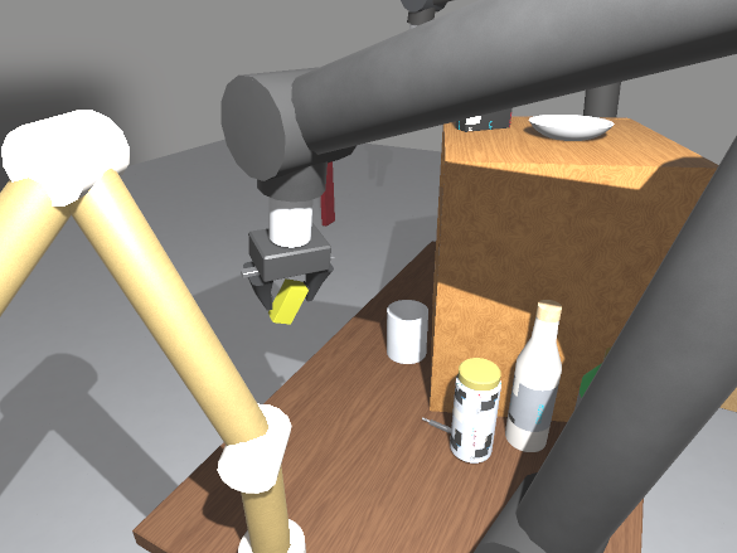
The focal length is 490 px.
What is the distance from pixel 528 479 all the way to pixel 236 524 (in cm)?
36.3

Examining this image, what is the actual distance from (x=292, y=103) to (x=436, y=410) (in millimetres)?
545

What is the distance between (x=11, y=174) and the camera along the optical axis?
0.343 metres

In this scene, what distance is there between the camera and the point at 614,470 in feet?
1.169

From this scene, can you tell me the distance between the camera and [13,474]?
1654 millimetres

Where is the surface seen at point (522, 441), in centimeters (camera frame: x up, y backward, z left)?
(-23.9, -71.5, -22.2)

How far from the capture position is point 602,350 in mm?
706

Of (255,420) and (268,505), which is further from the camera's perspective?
(268,505)

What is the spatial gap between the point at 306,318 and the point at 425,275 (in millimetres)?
1369

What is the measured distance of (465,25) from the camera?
1.028 feet

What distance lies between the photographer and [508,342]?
2.359 ft

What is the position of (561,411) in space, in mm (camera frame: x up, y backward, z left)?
(-209, -765, -298)

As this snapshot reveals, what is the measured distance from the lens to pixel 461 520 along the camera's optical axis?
62.4 cm

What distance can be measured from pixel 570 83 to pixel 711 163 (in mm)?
421

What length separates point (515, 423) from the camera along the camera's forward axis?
2.334 ft

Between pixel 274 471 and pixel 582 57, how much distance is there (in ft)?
1.356

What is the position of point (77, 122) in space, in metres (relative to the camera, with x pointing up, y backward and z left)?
(0.110, -0.353, 0.207)

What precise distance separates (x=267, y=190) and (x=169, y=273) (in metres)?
0.143

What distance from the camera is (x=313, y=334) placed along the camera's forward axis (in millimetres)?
2362
